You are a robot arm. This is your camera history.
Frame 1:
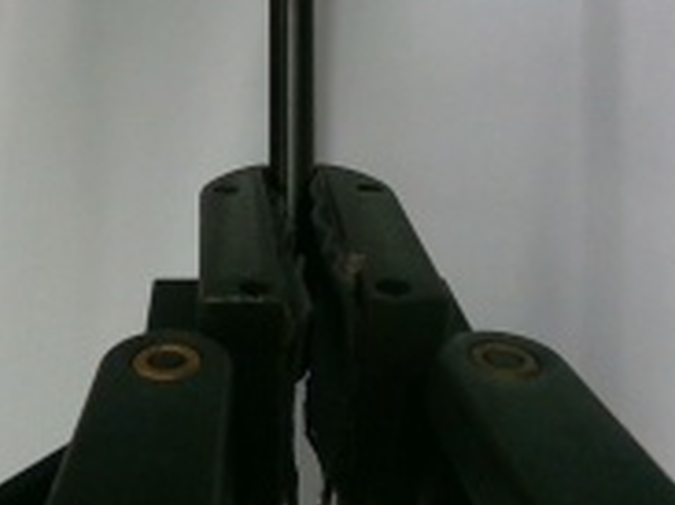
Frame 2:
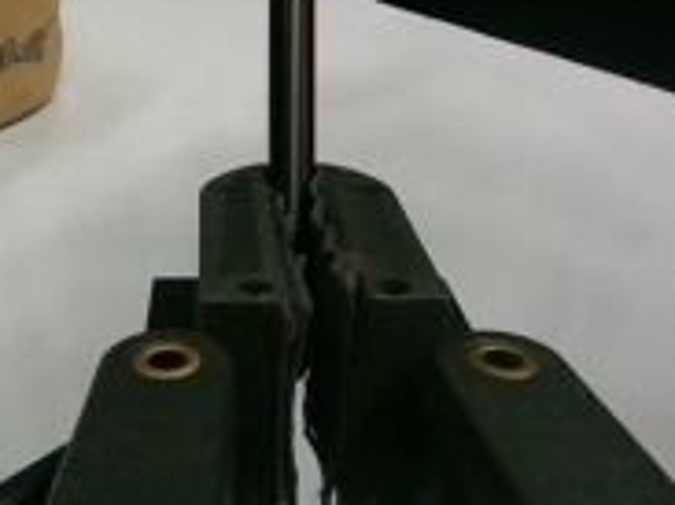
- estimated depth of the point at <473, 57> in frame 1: 17 centimetres
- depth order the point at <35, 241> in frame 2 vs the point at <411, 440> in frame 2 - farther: The point at <35, 241> in frame 2
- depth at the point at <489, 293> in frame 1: 16 centimetres
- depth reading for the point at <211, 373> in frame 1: 7 centimetres
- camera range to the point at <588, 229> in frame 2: 34 centimetres
